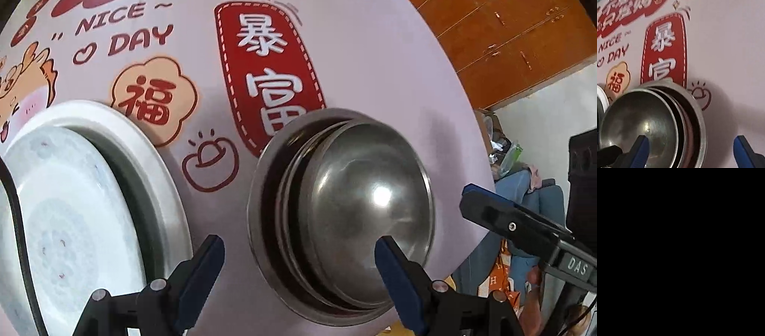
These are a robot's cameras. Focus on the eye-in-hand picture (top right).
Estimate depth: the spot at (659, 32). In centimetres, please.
About 33 centimetres.
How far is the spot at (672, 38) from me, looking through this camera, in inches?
It's roughly 12 inches from the lens.
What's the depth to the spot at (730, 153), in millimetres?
Roughly 183 millimetres from the viewpoint.
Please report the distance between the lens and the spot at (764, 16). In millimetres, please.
The camera is 237 millimetres from the spot at (764, 16).
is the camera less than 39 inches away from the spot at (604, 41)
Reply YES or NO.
YES.
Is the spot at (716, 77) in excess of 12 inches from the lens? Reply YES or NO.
NO.
